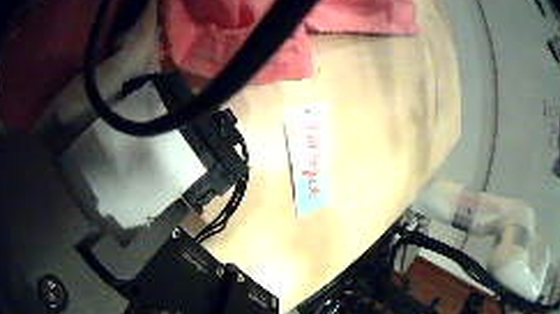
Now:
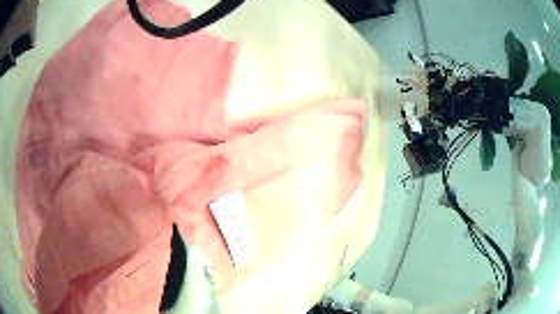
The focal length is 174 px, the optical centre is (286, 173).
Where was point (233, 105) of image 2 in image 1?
out of view
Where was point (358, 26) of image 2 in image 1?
out of view
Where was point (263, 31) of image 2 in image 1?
out of view
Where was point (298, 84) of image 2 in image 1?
out of view
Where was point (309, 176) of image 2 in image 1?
out of view
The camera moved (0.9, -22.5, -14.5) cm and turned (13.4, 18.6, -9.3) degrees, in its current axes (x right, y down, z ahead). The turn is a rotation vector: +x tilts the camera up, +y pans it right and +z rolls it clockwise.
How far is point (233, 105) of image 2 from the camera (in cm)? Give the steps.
In image 1: out of view, so can't triangulate
Depth by eye ≈ 18.3 cm
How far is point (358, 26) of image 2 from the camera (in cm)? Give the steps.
In image 1: out of view, so can't triangulate
Depth by eye ≈ 98.5 cm
